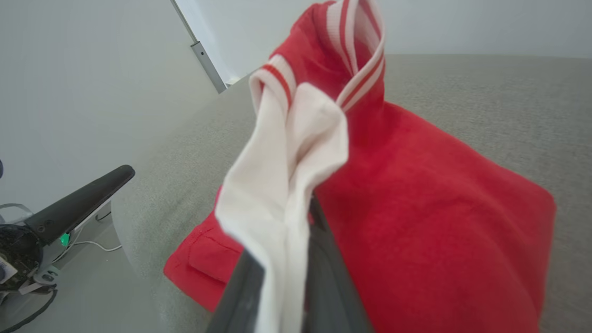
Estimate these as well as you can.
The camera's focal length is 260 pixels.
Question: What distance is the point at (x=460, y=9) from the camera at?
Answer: The point at (x=460, y=9) sits about 45.7 cm away.

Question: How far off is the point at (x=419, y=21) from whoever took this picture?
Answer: 51.9 cm, roughly.

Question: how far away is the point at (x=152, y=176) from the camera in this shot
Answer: Around 41.7 cm.

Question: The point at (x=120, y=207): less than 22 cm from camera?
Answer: No.

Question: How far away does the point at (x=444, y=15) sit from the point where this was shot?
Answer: About 48.1 cm.

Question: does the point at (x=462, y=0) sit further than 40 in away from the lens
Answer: No.

